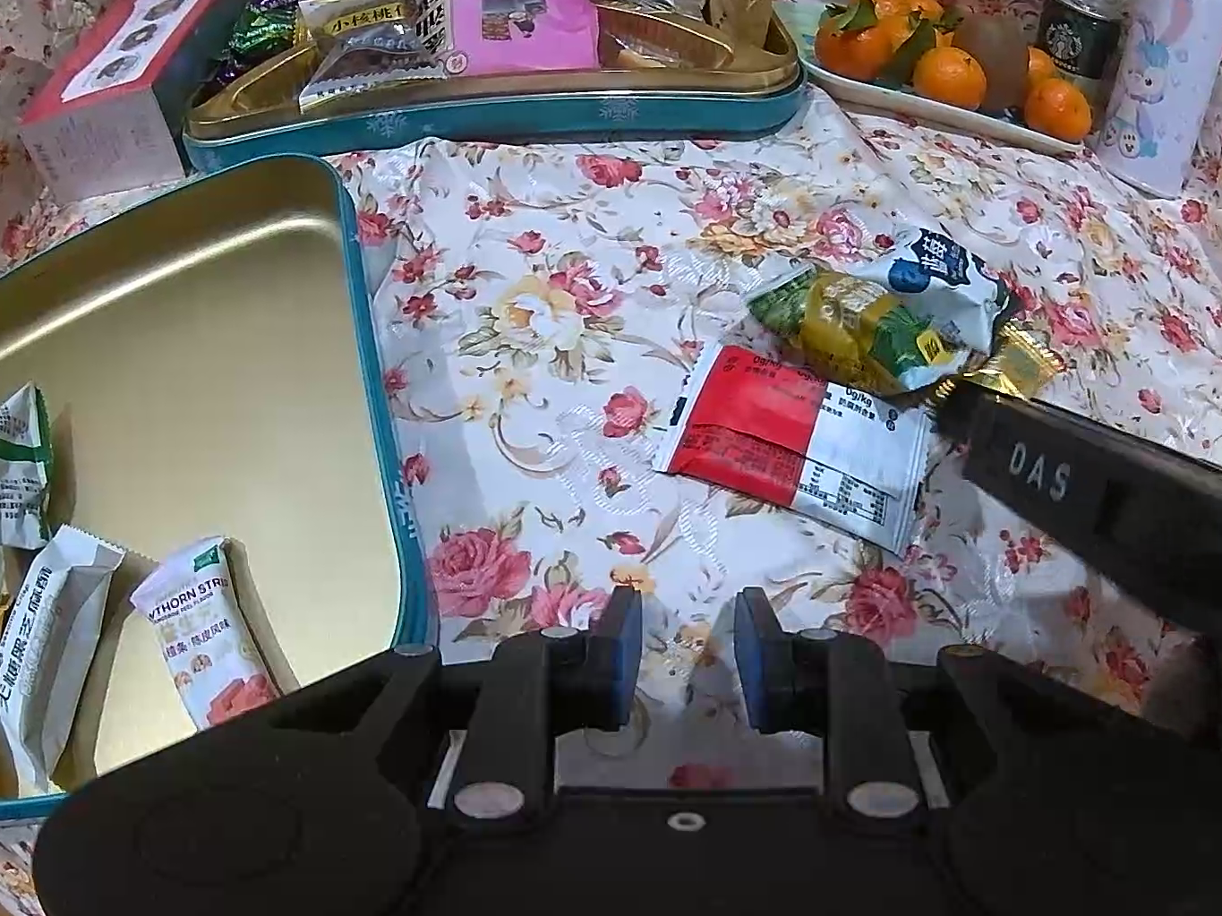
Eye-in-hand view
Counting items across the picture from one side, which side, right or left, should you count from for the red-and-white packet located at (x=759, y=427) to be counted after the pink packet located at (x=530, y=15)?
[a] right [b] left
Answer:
[b]
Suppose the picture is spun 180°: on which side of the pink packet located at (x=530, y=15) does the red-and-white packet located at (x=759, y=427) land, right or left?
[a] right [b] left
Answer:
[b]
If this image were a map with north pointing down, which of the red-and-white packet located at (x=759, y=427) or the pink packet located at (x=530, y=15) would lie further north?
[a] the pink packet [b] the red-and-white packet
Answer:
[b]
